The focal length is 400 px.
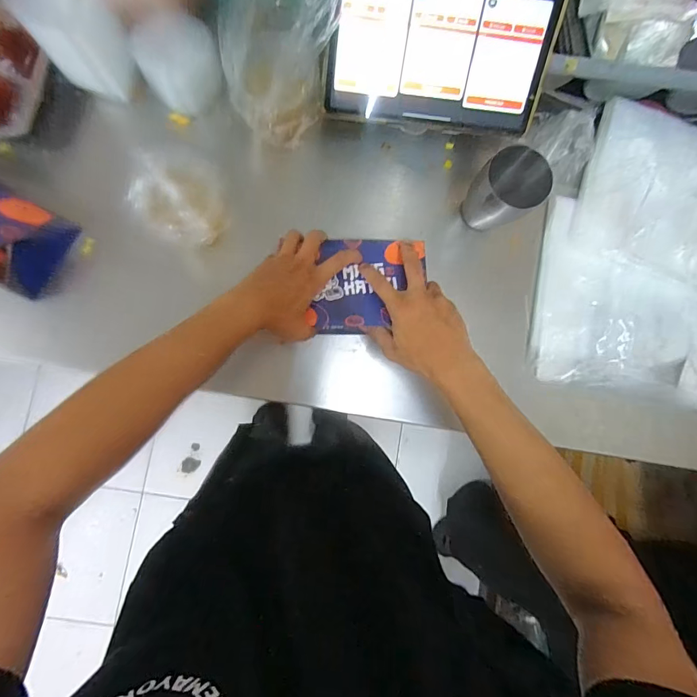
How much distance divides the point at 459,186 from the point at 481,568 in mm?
1073

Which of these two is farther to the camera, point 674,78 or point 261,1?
point 674,78

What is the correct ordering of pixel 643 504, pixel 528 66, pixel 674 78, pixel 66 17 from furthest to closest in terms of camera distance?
1. pixel 643 504
2. pixel 674 78
3. pixel 528 66
4. pixel 66 17

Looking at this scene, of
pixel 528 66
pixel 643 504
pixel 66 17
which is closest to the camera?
pixel 66 17

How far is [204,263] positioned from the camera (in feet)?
1.839

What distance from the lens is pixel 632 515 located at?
1019 mm

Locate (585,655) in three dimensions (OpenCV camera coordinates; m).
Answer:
(0.172, 0.223, 0.313)

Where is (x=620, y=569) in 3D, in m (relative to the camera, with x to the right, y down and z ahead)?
(0.209, 0.169, 0.327)

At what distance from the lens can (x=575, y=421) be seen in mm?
535

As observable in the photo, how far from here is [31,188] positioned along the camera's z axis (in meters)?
0.492

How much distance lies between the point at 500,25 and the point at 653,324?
41.3 centimetres

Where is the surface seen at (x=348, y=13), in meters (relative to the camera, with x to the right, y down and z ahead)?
(-0.001, -0.373, 0.419)

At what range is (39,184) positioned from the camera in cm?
49.8

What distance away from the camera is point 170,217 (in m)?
0.384

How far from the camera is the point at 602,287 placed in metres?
0.538

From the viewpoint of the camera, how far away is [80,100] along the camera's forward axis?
1.615ft

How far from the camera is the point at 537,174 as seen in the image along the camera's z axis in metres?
0.459

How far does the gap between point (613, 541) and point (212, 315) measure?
15.19 inches

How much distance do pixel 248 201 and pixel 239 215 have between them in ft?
0.080

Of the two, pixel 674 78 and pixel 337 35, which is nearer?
pixel 337 35

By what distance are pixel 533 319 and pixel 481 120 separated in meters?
0.263

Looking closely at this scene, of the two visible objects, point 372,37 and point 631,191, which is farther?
point 631,191

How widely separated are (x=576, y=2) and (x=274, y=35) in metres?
0.396
